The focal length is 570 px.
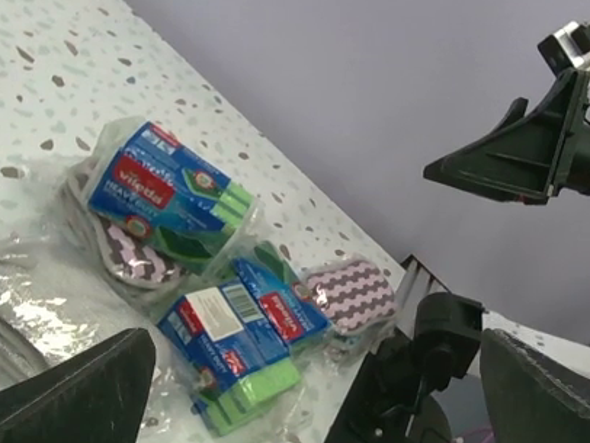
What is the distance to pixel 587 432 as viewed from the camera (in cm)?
7.9

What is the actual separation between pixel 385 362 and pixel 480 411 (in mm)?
208

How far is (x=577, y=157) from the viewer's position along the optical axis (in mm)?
441

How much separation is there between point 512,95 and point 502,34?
0.08 metres

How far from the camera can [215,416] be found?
19.48 inches

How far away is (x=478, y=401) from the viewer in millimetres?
771

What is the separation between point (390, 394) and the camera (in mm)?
632

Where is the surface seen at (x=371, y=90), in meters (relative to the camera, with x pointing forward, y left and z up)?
(0.843, -0.115, 0.194)

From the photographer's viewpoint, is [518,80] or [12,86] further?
[518,80]

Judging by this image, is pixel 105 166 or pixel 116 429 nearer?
pixel 116 429

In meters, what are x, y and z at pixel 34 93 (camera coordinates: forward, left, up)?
(0.651, 0.285, 0.140)

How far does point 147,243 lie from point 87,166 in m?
0.10

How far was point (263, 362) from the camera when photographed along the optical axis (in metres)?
0.50

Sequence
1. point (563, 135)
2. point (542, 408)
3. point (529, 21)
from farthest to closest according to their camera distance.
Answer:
1. point (529, 21)
2. point (563, 135)
3. point (542, 408)

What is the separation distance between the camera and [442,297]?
613 millimetres

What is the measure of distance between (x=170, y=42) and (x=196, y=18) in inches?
2.52

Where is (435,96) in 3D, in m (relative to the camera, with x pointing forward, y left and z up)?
(0.809, -0.203, 0.180)

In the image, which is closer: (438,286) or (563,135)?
(563,135)

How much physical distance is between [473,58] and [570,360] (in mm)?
426

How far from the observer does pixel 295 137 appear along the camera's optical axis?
917 mm

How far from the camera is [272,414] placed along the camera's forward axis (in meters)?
0.55

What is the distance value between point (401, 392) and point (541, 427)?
1.820 feet

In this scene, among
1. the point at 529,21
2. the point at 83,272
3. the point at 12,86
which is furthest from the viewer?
the point at 529,21
